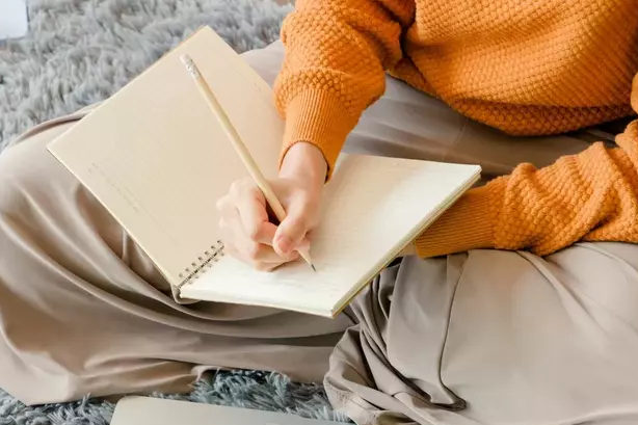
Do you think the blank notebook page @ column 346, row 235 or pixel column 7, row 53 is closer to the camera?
The blank notebook page @ column 346, row 235.
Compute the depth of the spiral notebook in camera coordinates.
1.14 m.
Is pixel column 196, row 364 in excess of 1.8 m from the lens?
No.
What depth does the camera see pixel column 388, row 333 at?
1.18 m.
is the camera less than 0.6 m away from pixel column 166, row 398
No.
